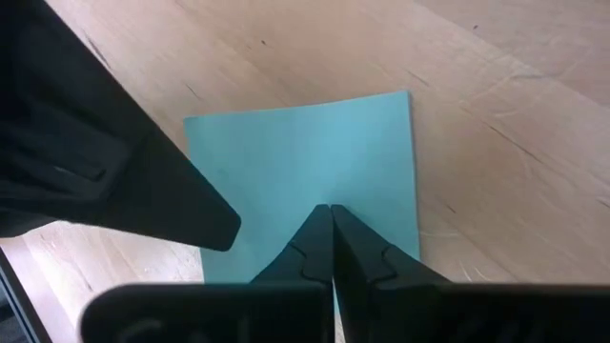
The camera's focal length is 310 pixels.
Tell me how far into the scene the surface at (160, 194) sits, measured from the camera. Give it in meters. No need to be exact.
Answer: roughly 0.08 m
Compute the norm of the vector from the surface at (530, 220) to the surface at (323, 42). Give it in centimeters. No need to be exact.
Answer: roughly 8 cm
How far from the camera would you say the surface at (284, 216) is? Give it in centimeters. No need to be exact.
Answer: roughly 12 cm
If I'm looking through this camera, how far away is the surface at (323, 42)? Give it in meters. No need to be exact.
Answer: roughly 0.10 m
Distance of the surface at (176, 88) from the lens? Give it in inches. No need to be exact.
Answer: roughly 6 in
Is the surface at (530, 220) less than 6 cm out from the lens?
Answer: nope
